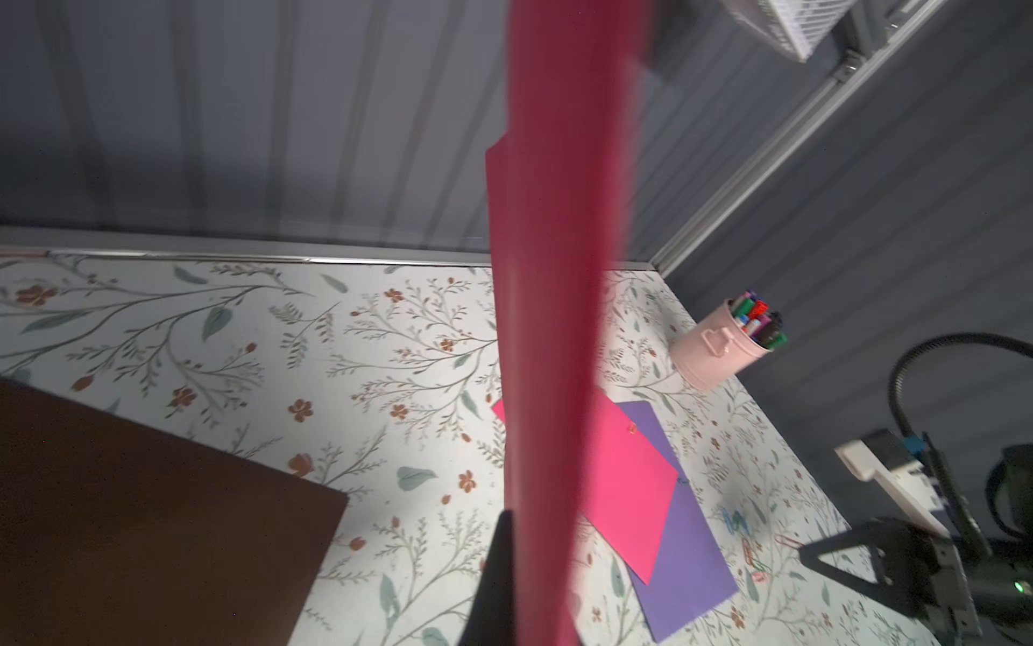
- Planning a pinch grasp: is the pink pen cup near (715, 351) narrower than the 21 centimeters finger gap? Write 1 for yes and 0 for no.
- 1
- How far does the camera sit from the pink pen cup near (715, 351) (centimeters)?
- Estimated at 54.5 centimeters.
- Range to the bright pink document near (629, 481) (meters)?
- Estimated at 0.403 meters.
